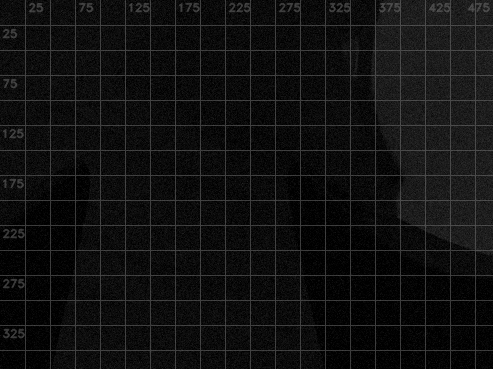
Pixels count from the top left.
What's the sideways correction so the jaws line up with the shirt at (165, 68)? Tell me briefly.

Probably 0.019 metres to the left.

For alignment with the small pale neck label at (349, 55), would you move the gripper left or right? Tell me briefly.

It's right for the small pale neck label at (349, 55).

